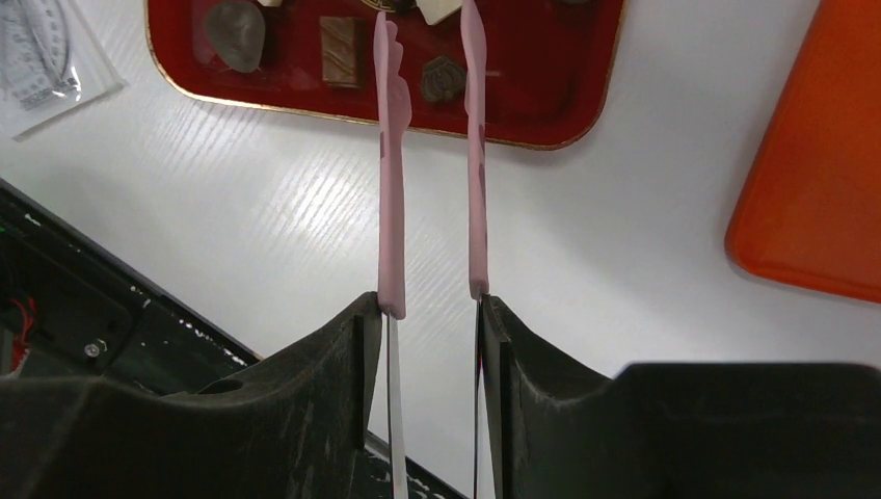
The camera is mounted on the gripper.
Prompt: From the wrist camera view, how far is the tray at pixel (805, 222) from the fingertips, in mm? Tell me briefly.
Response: Around 247 millimeters, I'd say.

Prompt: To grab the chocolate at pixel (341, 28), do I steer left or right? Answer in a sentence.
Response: Pretty sure it's left.

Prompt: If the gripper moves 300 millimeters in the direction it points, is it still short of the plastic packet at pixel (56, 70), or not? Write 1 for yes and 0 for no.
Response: 0

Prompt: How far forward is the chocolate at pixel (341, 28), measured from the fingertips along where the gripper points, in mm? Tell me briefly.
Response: Still 151 millimeters.

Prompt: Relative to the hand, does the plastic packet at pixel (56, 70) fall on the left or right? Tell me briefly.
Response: Left, I think.

